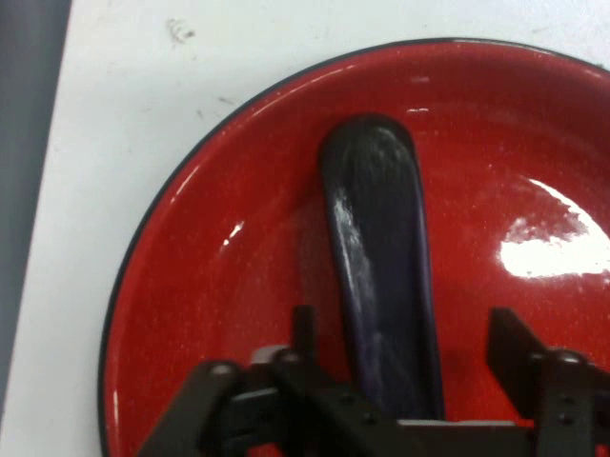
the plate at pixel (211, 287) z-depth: 238 mm.
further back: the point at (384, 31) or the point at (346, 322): The point at (384, 31).
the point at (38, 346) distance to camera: 247 mm.
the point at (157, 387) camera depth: 219 mm.
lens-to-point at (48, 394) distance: 241 mm.
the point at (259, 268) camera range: 242 mm.
